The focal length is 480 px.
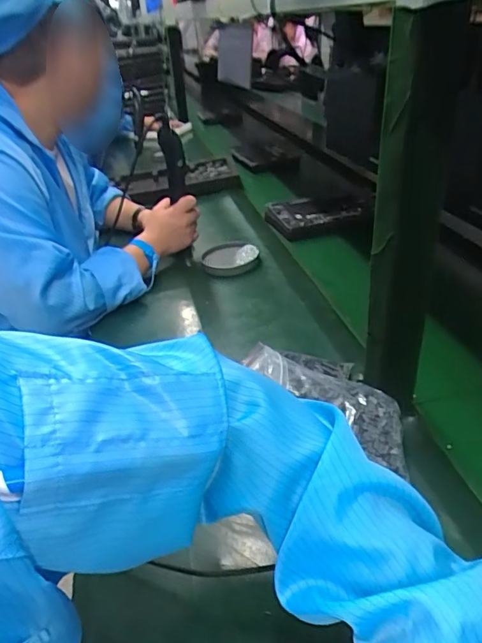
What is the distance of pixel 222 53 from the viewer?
2242 mm

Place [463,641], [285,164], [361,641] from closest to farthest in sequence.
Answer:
[463,641], [361,641], [285,164]

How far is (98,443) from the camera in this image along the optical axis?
0.814 feet

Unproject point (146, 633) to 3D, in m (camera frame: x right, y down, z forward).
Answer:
(-0.078, 0.258, 0.398)

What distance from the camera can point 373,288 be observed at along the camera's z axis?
19.94 inches

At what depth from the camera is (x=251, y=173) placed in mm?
1384

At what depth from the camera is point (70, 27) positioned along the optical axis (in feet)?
4.183

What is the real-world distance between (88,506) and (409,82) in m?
0.381

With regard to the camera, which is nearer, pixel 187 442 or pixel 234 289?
pixel 187 442

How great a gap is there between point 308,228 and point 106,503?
2.659ft

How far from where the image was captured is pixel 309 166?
1.489 metres

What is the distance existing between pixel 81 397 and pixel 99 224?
36.78 inches

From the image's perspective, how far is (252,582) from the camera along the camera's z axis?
41.7 cm

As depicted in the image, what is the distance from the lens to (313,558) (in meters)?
0.285

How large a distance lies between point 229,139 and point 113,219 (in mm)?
789

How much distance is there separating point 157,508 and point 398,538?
5.51 inches

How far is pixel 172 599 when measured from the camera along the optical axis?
0.419m

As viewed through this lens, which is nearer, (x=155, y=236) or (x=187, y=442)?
(x=187, y=442)

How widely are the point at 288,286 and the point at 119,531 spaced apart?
595 mm

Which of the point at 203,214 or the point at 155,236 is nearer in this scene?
the point at 155,236

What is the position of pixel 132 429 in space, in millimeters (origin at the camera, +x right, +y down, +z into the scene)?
(-59, 59, 262)

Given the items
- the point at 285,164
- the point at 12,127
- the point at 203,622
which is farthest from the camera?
the point at 285,164

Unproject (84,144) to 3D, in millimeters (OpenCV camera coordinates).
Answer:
(-575, -650, 1768)
